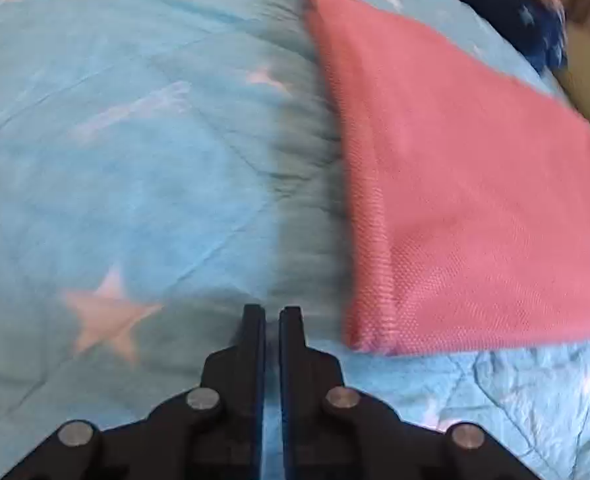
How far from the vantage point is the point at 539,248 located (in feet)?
0.60

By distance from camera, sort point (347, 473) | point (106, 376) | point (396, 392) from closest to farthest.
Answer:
1. point (347, 473)
2. point (106, 376)
3. point (396, 392)

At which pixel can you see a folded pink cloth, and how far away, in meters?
(478, 197), 0.178 meters

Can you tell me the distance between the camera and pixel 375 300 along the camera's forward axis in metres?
0.12

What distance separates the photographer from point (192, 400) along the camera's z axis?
3.06 inches

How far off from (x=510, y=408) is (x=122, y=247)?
0.17 meters

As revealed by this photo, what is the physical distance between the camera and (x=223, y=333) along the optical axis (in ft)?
0.39

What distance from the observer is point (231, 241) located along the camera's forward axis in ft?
0.45

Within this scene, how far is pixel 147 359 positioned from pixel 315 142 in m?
0.12

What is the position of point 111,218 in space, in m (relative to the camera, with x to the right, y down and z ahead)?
(-0.060, -0.007, 0.124)

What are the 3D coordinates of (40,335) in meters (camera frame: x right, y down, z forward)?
(-0.072, 0.028, 0.098)

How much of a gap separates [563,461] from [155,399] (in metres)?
0.18

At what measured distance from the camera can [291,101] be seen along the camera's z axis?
187mm

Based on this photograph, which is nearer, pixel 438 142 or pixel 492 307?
pixel 492 307

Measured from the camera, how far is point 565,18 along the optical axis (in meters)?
1.21

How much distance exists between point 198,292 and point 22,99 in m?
0.12

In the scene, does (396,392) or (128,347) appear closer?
(128,347)

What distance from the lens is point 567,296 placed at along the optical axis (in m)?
0.17

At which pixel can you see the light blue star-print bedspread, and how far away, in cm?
(37,171), 12.4 cm
